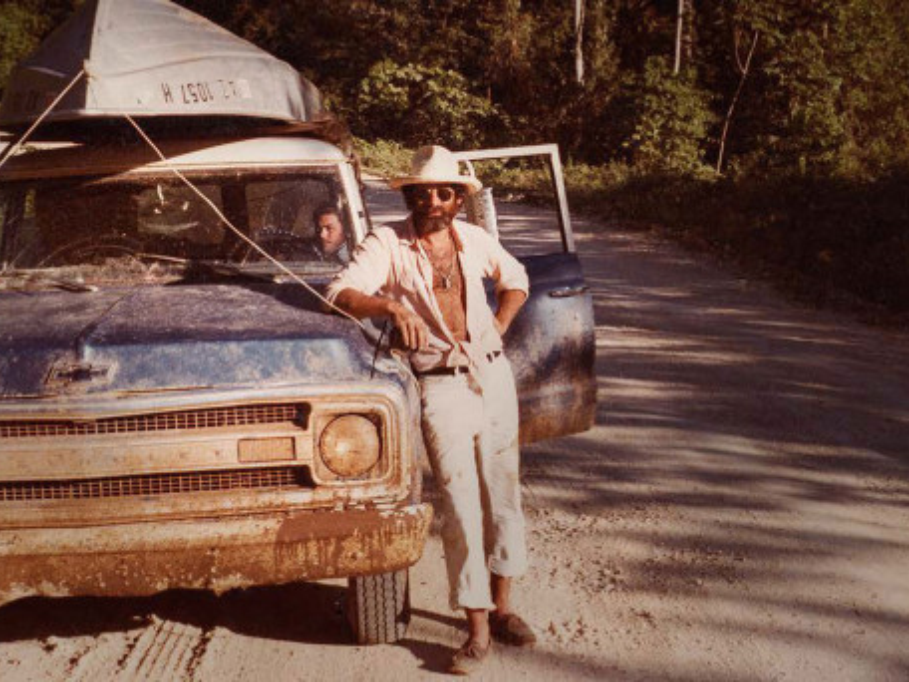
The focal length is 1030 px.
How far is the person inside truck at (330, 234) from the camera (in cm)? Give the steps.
Endpoints: (328, 204), (341, 265)
Real size ~ 27.5 cm
Apparent size = sqrt((341 - 328)**2 + (265 - 204)**2) = 62 px
Depth = focal length * real size / apparent size = 1030 * 27.5 / 62 = 456.9 cm
